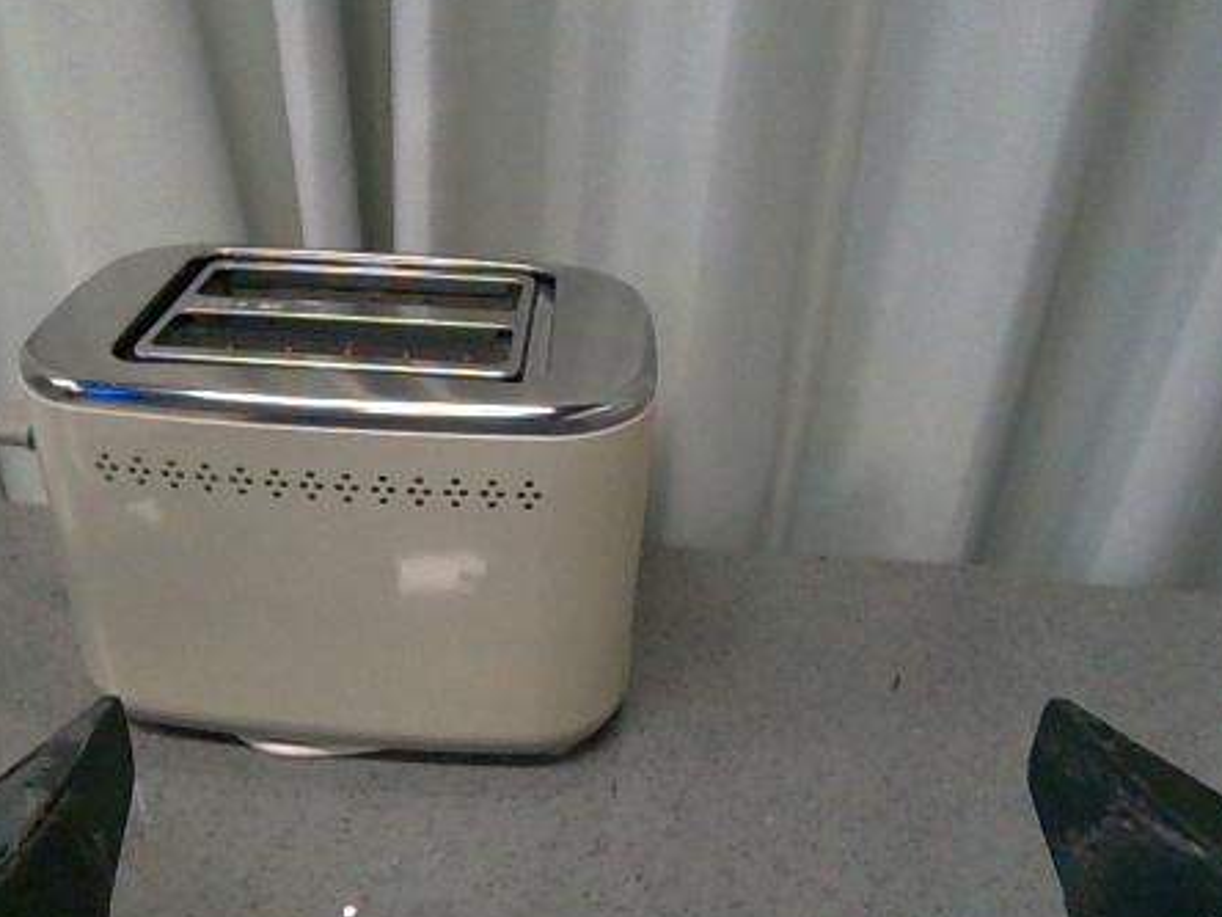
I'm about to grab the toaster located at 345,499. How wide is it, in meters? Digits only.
0.232
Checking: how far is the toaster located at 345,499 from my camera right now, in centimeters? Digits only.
40.8
